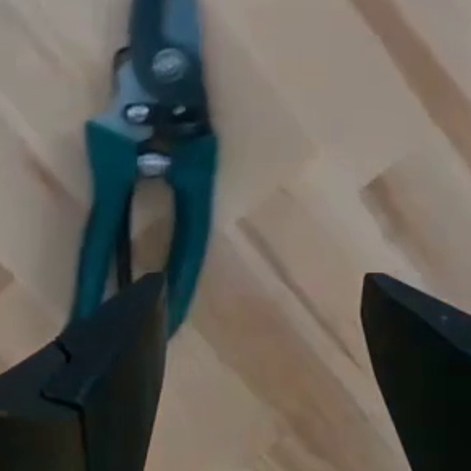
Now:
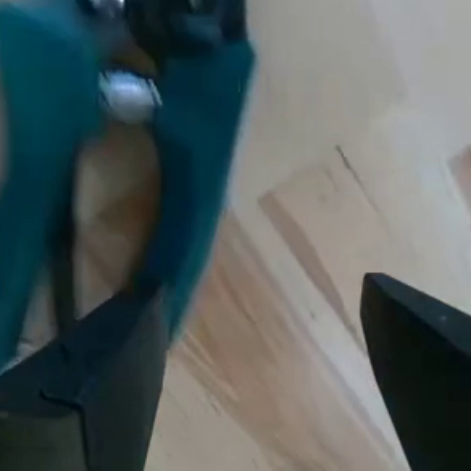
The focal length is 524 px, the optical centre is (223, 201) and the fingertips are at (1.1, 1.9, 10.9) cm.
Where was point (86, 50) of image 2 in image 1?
[131, 141]
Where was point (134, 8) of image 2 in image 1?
[154, 120]
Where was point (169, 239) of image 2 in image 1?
[182, 245]
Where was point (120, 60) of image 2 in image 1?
[150, 146]
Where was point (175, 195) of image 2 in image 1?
[183, 218]
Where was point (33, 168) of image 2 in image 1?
[104, 207]
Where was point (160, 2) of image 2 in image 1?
[165, 116]
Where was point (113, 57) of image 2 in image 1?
[147, 144]
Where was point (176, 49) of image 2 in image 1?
[176, 139]
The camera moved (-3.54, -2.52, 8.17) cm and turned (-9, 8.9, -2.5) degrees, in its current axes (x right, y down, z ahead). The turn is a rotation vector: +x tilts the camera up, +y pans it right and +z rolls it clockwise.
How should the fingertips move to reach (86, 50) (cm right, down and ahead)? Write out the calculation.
Match in image 1: (131, 141)
Lens distortion: small
With the camera's turn undone = (131, 141) rotated by (9, -8.9, 2.5) degrees = (44, 45)
Shift in x = 44 - 86 = -42 px
Pixels from centre = 44 - 223 = -179 px
Depth = (focal length * move right - pixels from centre * move ahead) / shift = (524 * (-3.54) - (-179) * 8.17) / (-42) = (-1854.96 - (-1462.43)) / (-42) = -392.53 / (-42) = 9.3 cm
Right of the camera = (x - centre x) * depth / focal length = (86 - 223) * 9.3 / 524 = -2.4 cm
Down from the camera = (y - centre y) * depth / focal length = (50 - 201) * 9.3 / 524 = -2.7 cm
Offset = (right, down, depth) - fingertips = (-2.4, -2.7, 9.3) - (1.1, 1.9, 10.9) = (-3.5, -4.6, -1.6) cm
Would the fingertips close on that exact spot? no
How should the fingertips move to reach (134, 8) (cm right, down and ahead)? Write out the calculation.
Match in image 1: (154, 120)
Lens distortion: small
With the camera's turn undone = (154, 120) rotated by (9, -8.9, 2.5) degrees = (70, 23)
Shift in x = 70 - 134 = -64 px
Pixels from centre = 70 - 223 = -153 px
Depth = (focal length * move right - pixels from centre * move ahead) / shift = (524 * (-3.54) - (-153) * 8.17) / (-64) = (-1854.96 - (-1250.01)) / (-64) = -604.95 / (-64) = 9.5 cm
Right of the camera = (x - centre x) * depth / focal length = (134 - 223) * 9.5 / 524 = -1.6 cm
Down from the camera = (y - centre y) * depth / focal length = (8 - 201) * 9.5 / 524 = -3.5 cm
Offset = (right, down, depth) - fingertips = (-1.6, -3.5, 9.5) - (1.1, 1.9, 10.9) = (-2.7, -5.4, -1.4) cm
Would the fingertips close on that exact spot? no
